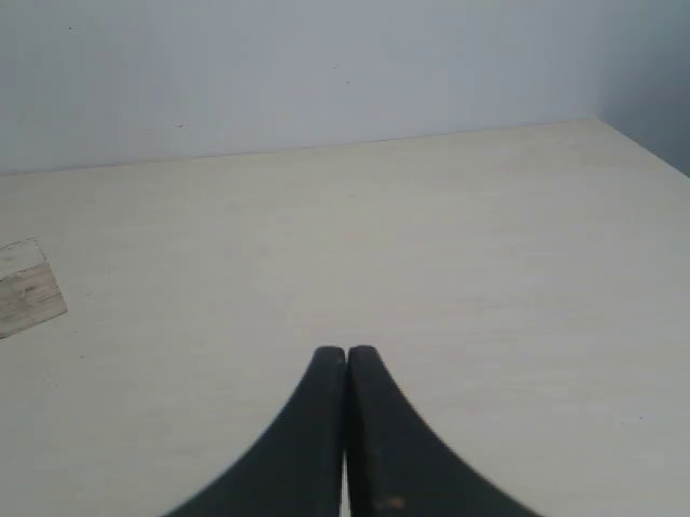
Of the spot at (202, 273) and the spot at (35, 391), the one farther from the camera is the spot at (202, 273).
Seen from the camera, the spot at (464, 50) lies at a depth of 622 mm.
Out of the spot at (68, 329) and the spot at (142, 417), closest to the camera is the spot at (142, 417).
The range from the camera to the spot at (377, 499) is 64 mm.
The distance from the camera to the spot at (406, 310) is 398 mm.
